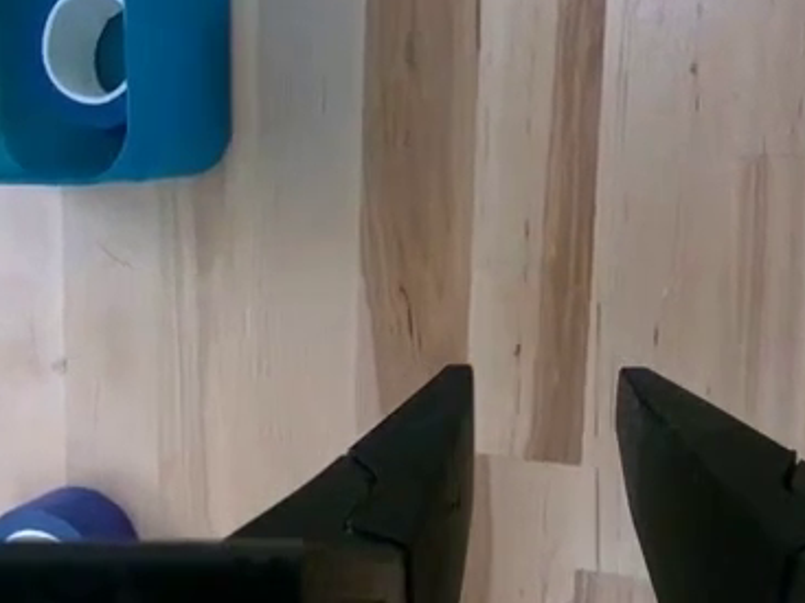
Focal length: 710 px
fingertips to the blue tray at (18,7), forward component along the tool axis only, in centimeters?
21.8 centimeters in the pointing direction.
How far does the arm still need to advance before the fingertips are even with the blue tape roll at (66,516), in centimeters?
14.2 centimeters along the approach axis.
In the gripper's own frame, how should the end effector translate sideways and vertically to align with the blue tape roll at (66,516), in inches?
Shift 7.1 inches left and 5.1 inches down.
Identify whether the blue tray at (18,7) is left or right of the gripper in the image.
left
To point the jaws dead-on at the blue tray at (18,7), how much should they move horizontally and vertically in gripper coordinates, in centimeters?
Move 20.4 centimeters left and 6.6 centimeters up.
